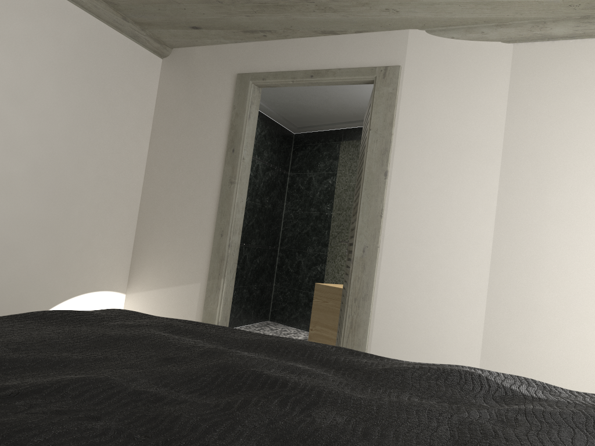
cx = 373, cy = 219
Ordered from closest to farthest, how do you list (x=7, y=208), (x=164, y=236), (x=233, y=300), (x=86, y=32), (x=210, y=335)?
(x=210, y=335), (x=7, y=208), (x=86, y=32), (x=164, y=236), (x=233, y=300)

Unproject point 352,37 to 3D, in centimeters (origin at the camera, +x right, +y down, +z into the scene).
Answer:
(-16, -139, 387)

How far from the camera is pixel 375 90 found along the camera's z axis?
3718 mm

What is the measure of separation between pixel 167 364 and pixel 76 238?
3.19m

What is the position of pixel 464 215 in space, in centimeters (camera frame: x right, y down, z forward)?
(62, -3, 345)

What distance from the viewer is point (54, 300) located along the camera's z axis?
382 cm

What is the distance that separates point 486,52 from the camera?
3.52 m

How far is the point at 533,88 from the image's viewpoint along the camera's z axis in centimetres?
339

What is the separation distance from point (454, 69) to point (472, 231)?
115cm

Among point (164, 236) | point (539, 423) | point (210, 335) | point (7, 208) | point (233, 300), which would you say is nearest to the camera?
point (539, 423)

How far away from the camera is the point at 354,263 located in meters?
3.63

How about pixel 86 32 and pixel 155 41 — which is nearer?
pixel 86 32

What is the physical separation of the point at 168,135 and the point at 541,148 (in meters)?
3.19

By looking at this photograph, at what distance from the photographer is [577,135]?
3.24 metres

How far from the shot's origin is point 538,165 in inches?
131

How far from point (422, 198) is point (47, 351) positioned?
2.57 meters

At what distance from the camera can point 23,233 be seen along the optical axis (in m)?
3.52

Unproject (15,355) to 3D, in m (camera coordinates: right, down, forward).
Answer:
(-0.84, 0.32, 1.20)

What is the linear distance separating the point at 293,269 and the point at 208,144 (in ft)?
10.5

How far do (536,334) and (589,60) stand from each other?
5.86 ft

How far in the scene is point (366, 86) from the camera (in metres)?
5.16

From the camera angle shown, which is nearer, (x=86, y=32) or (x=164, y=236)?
(x=86, y=32)

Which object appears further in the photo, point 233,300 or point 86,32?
point 233,300
